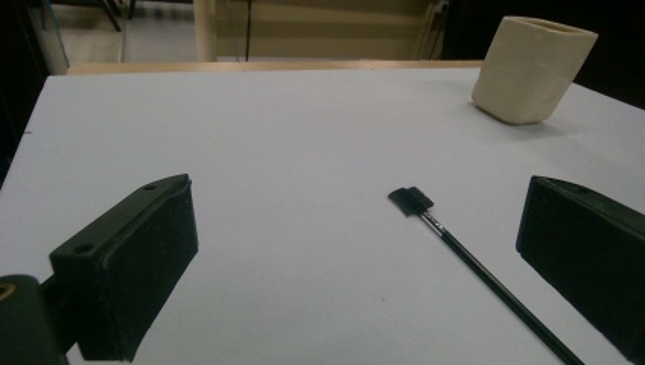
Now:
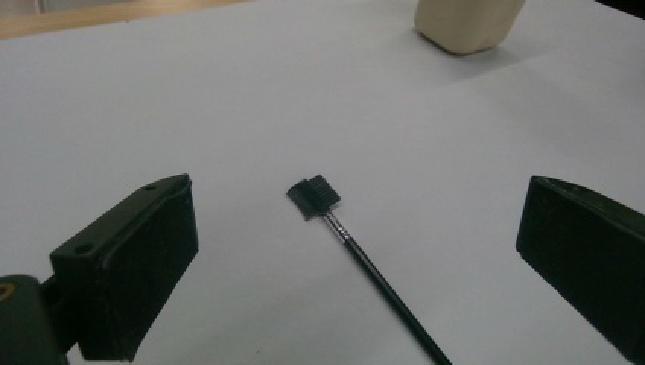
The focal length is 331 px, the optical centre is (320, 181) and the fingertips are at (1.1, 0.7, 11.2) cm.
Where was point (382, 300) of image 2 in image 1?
[481, 281]
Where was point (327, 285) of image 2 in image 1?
[432, 263]
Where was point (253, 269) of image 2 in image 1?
[367, 244]
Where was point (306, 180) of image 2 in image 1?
[404, 188]
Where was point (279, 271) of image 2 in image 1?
[389, 248]
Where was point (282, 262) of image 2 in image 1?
[391, 242]
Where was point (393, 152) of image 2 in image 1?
[470, 181]
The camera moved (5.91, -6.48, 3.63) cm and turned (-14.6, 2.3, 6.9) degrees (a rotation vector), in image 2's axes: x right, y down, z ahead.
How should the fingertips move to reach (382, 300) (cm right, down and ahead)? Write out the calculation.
Match in image 1: (481, 281)
Lens distortion: small
Corrected for the turn = (481, 281) rotated by (14.6, -2.3, -6.9) degrees = (465, 175)
Parallax in y = 175 - 300 = -125 px
Pixels from centre = 175 - 181 = -6 px
Depth = (focal length * move down - pixels from centre * move ahead) / parallax = (331 * (-6.48) - (-6) * 3.63) / (-125) = (-2144.88 - (-21.78)) / (-125) = -2123.1 / (-125) = 17.0 cm
Right of the camera = (x - centre x) * depth / focal length = (382 - 320) * 17.0 / 331 = 3.2 cm
Down from the camera = (y - centre y) * depth / focal length = (300 - 181) * 17.0 / 331 = 6.1 cm
Offset = (right, down, depth) - fingertips = (3.2, 6.1, 17.0) - (1.1, 0.7, 11.2) = (2.1, 5.4, 5.8) cm
Between the fingers? no
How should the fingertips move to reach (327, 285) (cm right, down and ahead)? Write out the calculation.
Match in image 1: (432, 263)
Lens distortion: small
Corrected for the turn = (432, 263) rotated by (14.6, -2.3, -6.9) degrees = (419, 164)
Parallax in y = 164 - 285 = -121 px
Pixels from centre = 164 - 181 = -17 px
Depth = (focal length * move down - pixels from centre * move ahead) / parallax = (331 * (-6.48) - (-17) * 3.63) / (-121) = (-2144.88 - (-61.71)) / (-121) = -2083.17 / (-121) = 17.2 cm
Right of the camera = (x - centre x) * depth / focal length = (327 - 320) * 17.2 / 331 = 0.4 cm
Down from the camera = (y - centre y) * depth / focal length = (285 - 181) * 17.2 / 331 = 5.4 cm
Offset = (right, down, depth) - fingertips = (0.4, 5.4, 17.2) - (1.1, 0.7, 11.2) = (-0.7, 4.7, 6.0) cm
Between the fingers? no
